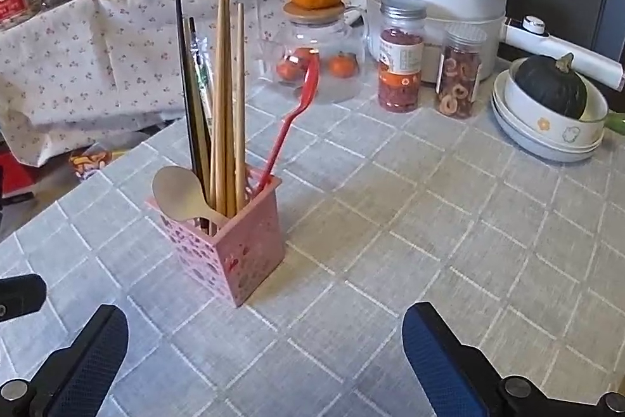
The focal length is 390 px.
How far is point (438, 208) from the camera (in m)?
0.381
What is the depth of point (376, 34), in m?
0.532
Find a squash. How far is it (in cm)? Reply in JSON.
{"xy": [544, 78], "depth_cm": 36.1}
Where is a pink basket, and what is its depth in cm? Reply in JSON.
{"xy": [231, 261], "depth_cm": 29.2}
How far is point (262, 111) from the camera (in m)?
0.529
